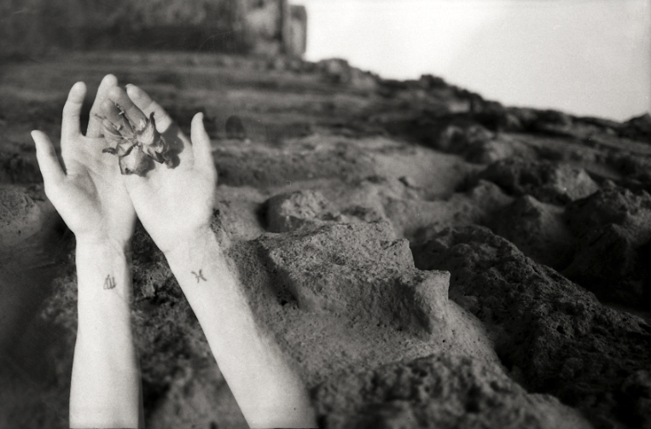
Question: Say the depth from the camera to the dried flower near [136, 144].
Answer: 86.3 cm.

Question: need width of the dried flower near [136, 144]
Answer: 8.0 cm.

